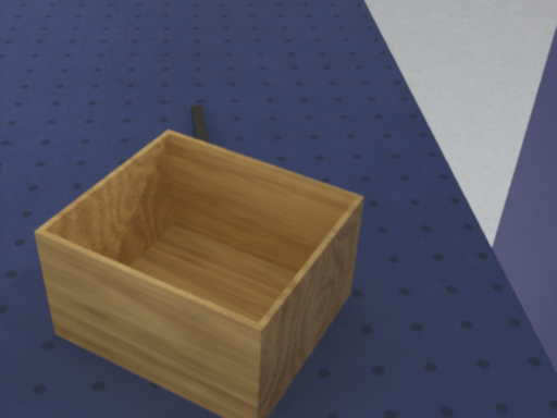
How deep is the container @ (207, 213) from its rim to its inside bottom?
8 centimeters

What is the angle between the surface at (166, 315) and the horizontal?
90 degrees

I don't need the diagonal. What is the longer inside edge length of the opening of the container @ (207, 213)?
15 centimeters

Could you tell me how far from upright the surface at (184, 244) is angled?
90 degrees

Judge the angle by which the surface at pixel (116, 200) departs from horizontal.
90 degrees

